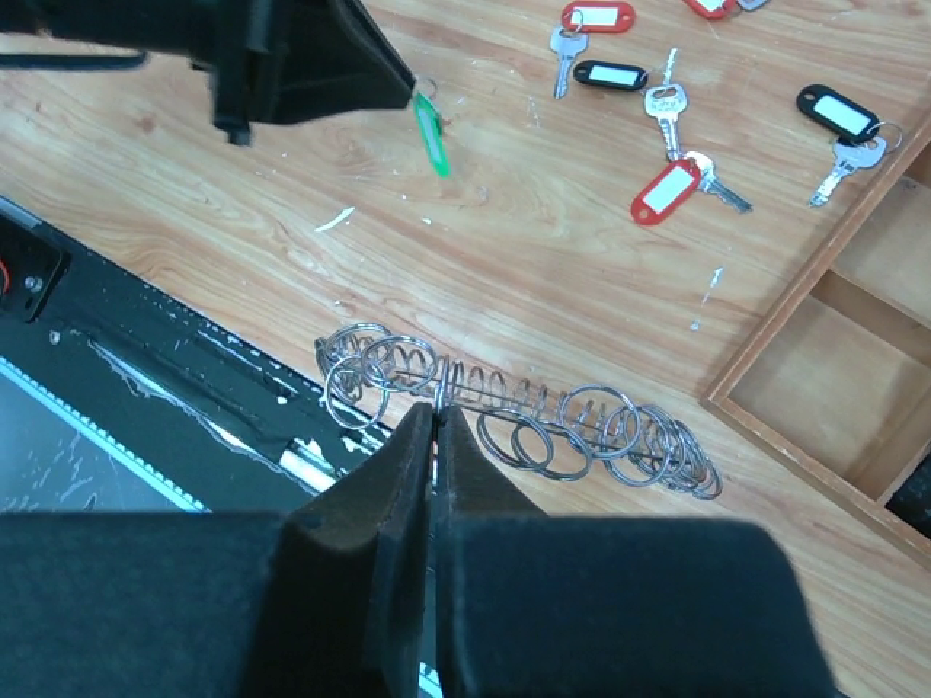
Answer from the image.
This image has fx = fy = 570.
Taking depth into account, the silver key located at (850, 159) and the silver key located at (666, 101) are 4.4 inches apart.
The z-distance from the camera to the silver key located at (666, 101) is 14.1 inches.
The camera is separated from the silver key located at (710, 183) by 13.6 inches.
